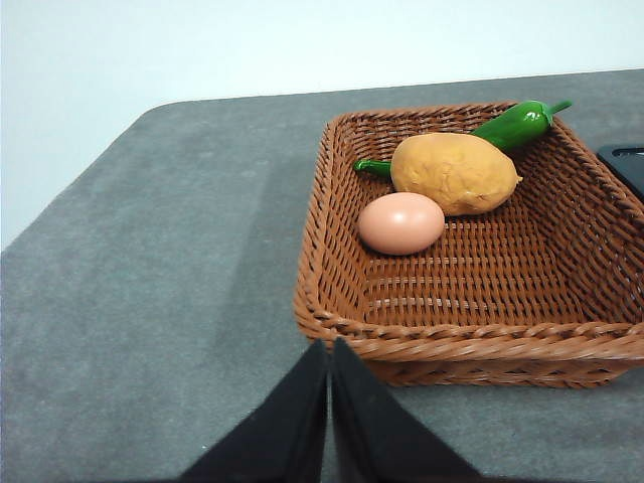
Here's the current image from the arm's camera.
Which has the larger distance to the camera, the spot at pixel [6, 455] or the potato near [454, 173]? potato near [454, 173]
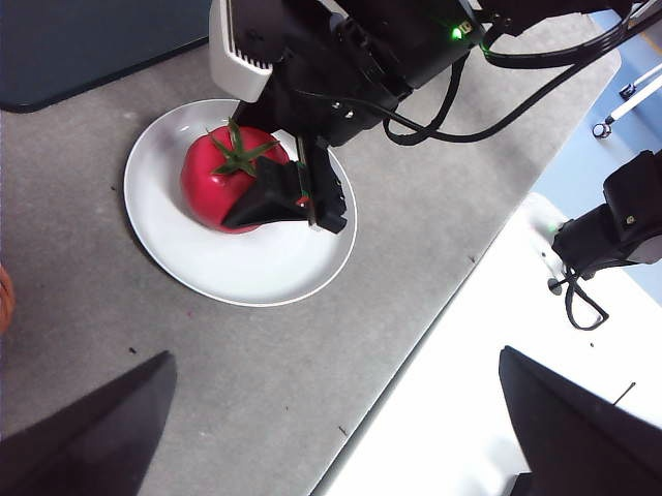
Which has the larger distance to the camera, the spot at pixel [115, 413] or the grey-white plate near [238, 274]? grey-white plate near [238, 274]
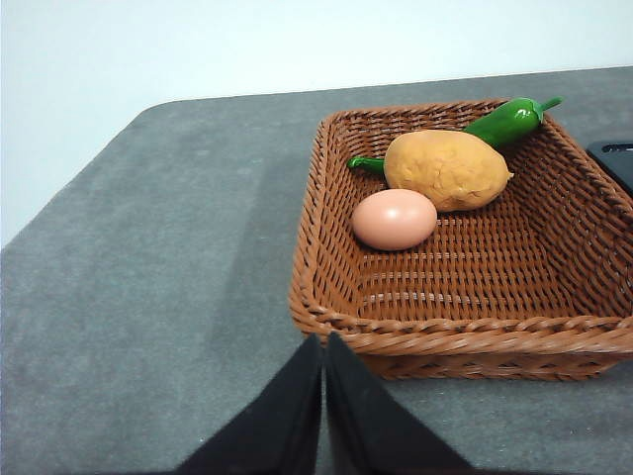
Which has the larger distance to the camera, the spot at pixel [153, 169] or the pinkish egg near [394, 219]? spot at pixel [153, 169]
